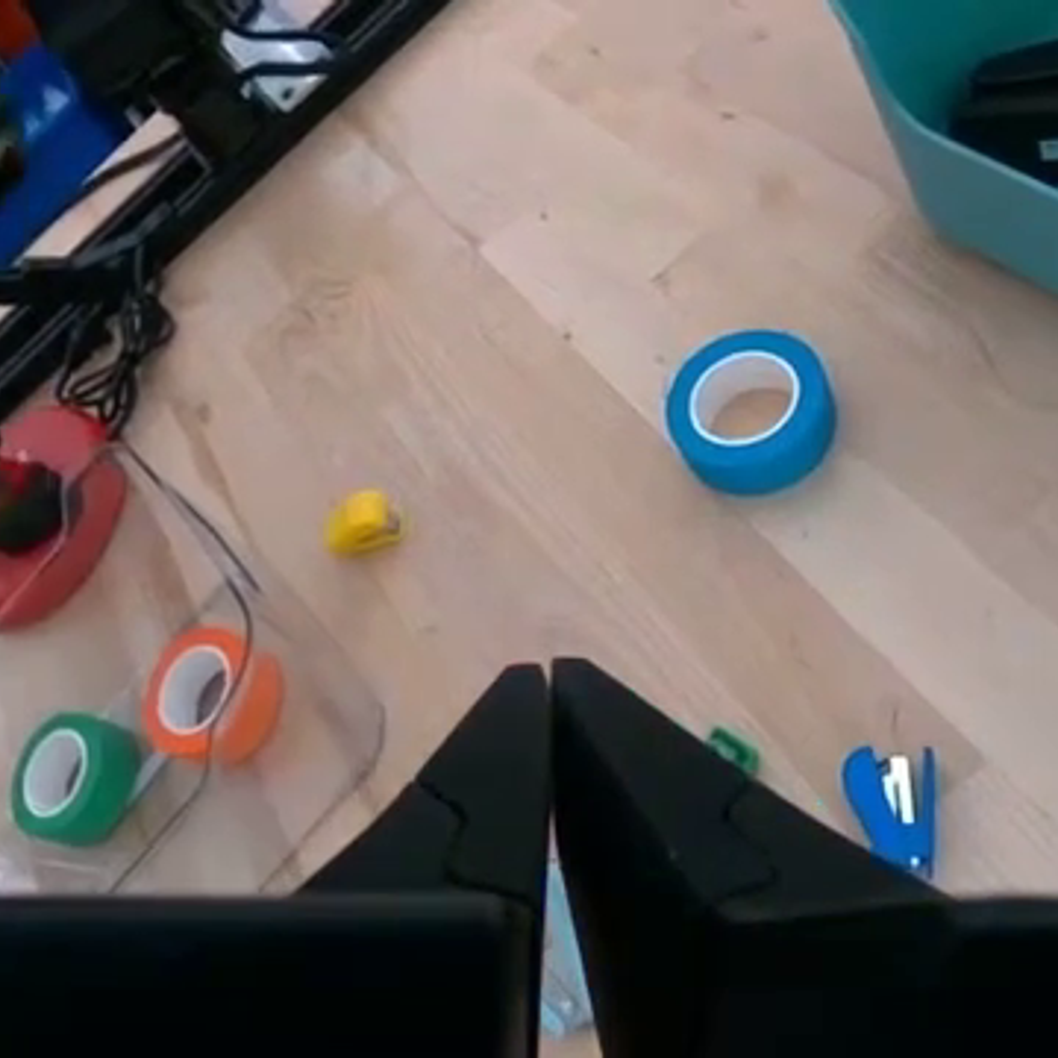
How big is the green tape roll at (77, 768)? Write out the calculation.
Actual size ≈ 5.8 cm
Opposite edges: (59, 841), (90, 718)
Apparent size = √((90 - 59)² + (841 - 718)²) = 127 px
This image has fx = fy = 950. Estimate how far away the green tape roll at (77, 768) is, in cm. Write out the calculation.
Distance from the camera = focal length · actual size / apparent size = 950 · 5.8 / 127 = 43.4 cm
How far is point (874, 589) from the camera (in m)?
0.336
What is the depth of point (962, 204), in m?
0.340
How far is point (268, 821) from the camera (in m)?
0.422
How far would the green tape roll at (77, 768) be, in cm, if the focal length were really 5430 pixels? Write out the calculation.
Distance from the camera = focal length · actual size / apparent size = 5430 · 5.8 / 127 = 248.0 cm
